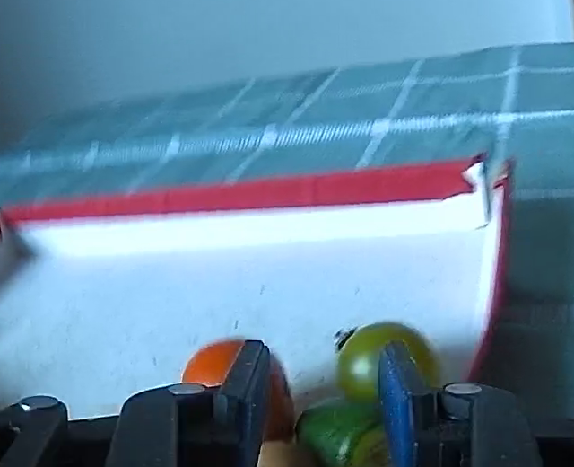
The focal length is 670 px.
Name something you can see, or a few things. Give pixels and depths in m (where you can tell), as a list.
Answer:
- green tomato (368,363)
- small brown fruit (282,466): 0.189 m

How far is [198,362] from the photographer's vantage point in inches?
8.31

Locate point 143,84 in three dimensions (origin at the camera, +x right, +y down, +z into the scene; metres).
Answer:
(-0.204, -0.207, 0.915)

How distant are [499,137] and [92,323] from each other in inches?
10.72

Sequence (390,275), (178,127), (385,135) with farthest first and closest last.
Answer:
(178,127)
(385,135)
(390,275)

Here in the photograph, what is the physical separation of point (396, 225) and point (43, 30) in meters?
0.753

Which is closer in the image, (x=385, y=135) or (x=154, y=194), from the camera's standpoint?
(x=154, y=194)

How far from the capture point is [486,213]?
31.1cm

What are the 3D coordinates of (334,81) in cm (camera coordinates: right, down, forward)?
(4.5, -14.3, 62.3)

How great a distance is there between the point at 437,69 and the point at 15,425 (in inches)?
21.15

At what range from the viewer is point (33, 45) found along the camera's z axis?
90.7 cm

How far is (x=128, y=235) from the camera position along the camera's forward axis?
39.2 centimetres

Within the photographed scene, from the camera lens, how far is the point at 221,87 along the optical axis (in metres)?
0.706

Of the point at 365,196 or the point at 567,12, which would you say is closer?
the point at 365,196

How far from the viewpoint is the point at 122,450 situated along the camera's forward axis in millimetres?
78

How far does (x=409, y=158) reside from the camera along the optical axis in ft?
1.391

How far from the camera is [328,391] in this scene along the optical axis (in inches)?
9.91

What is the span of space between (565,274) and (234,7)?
2.243 feet
